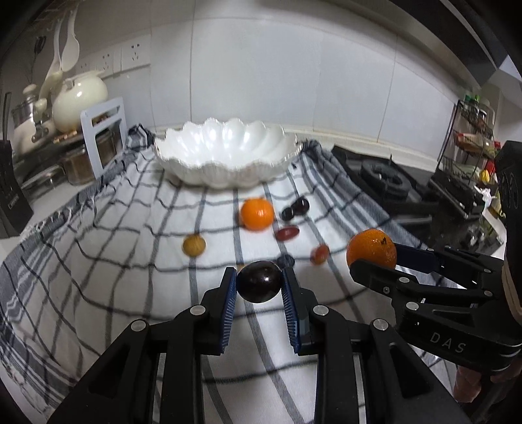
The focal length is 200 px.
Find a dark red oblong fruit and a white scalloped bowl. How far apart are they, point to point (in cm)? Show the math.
Dark red oblong fruit: at (287, 233), depth ≈ 25.1 cm
White scalloped bowl: at (214, 153), depth ≈ 43.3 cm
Difference in the image plane ≈ 21.8 cm
Depth difference = 43.3 − 25.1 = 18.2 cm
Total distance = √(difference in the image plane² + depth difference²) = √(21.8² + 18.2²) = 28.4 cm
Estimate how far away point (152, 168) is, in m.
0.39
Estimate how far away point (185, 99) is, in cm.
42.1
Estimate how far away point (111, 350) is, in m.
0.04
